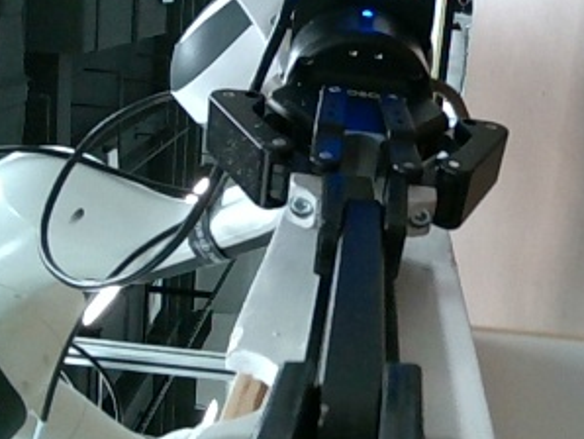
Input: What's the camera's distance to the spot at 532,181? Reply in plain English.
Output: The distance from the camera to the spot at 532,181 is 73 cm.
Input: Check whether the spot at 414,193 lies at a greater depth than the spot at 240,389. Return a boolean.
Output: false
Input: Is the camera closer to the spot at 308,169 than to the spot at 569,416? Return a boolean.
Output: true
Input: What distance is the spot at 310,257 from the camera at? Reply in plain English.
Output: Looking through the camera, the spot at 310,257 is about 25 cm away.
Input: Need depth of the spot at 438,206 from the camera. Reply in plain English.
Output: Measured from the camera, the spot at 438,206 is 26 cm away.
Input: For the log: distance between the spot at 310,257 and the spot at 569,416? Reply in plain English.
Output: From the spot at 310,257 to the spot at 569,416 it is 15 cm.
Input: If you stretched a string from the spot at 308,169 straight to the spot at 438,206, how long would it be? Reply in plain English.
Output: A straight line from the spot at 308,169 to the spot at 438,206 would be 5 cm long.
